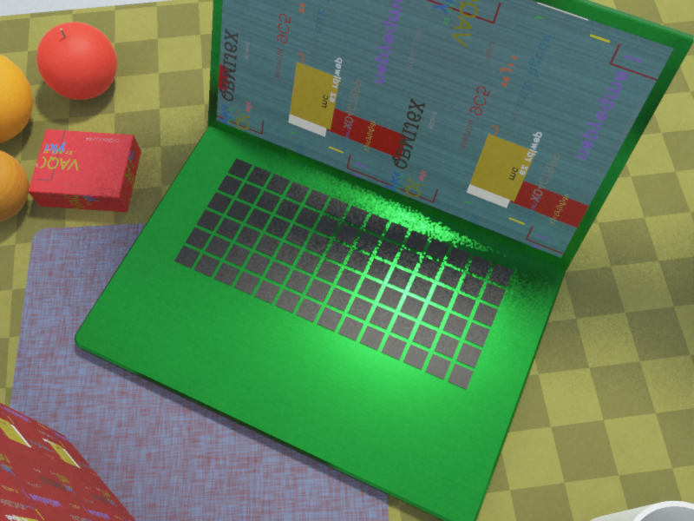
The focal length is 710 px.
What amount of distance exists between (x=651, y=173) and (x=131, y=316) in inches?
18.84

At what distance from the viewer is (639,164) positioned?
65.9 cm

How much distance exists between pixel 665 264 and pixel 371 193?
0.860 feet

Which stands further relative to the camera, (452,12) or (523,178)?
(523,178)

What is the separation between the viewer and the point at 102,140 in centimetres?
63.2

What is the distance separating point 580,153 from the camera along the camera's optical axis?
53.2cm

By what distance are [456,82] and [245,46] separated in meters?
0.180

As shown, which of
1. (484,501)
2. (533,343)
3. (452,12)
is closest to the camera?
(452,12)

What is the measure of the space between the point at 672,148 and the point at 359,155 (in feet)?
0.981

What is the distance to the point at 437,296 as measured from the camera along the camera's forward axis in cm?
59.0

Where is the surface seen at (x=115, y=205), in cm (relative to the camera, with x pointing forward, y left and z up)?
(62.3, 20.2, 4.8)

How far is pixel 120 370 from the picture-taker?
1.889 ft

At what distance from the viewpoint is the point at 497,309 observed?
58.5 cm

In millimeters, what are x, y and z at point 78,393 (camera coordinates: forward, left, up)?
(568, 214, -106)

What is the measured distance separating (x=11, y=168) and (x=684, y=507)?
1.843 feet

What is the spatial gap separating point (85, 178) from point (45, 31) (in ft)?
0.666

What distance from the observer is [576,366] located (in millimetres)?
581

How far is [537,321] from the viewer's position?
1.911 ft

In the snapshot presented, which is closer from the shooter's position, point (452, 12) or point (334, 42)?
point (452, 12)

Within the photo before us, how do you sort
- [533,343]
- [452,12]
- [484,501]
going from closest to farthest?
[452,12]
[484,501]
[533,343]

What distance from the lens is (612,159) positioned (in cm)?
52.5

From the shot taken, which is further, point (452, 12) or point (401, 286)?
point (401, 286)

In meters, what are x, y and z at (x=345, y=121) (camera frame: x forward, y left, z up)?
(0.595, 0.001, 0.116)
